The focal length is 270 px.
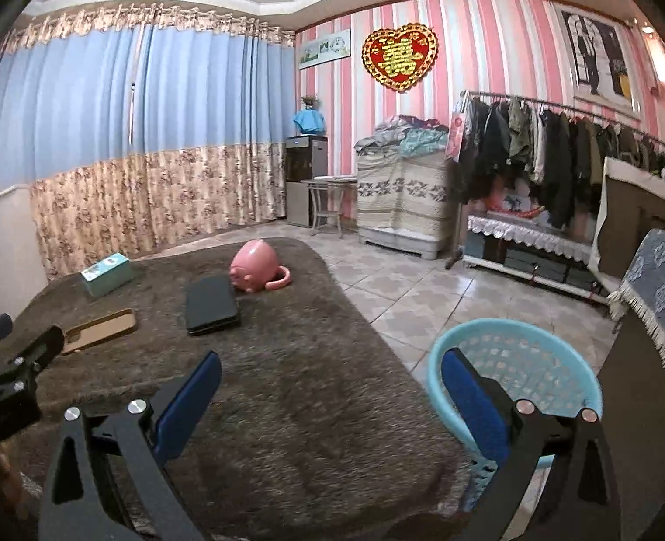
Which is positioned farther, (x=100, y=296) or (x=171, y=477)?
(x=100, y=296)

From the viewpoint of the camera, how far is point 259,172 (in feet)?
9.16

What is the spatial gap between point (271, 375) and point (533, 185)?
220.9 cm

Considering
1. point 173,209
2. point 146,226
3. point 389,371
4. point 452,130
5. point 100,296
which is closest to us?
point 389,371

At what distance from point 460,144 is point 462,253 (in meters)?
0.90

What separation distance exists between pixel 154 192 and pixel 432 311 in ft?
7.99

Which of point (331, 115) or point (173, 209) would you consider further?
point (331, 115)

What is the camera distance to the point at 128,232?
74.47 inches

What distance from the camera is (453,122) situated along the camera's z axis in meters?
1.54

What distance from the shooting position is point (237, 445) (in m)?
0.18

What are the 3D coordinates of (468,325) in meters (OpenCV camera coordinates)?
(0.191, 0.077, 0.339)

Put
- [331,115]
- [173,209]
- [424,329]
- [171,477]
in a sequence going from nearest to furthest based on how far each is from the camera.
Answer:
[171,477], [424,329], [173,209], [331,115]

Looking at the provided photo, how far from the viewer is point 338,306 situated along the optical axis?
395 mm

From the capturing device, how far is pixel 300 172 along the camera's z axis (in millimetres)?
2819

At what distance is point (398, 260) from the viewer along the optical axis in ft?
6.53

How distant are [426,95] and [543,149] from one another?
122.8 centimetres

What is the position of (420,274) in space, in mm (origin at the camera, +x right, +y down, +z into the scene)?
(597, 26, 1763)

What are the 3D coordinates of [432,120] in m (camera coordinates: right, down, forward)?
(0.843, -1.267, 1.904)

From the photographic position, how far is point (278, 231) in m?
2.77

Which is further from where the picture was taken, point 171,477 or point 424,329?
point 424,329

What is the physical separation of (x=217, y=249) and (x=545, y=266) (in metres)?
1.99

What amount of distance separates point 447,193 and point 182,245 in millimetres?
2403

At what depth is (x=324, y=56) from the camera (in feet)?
7.83
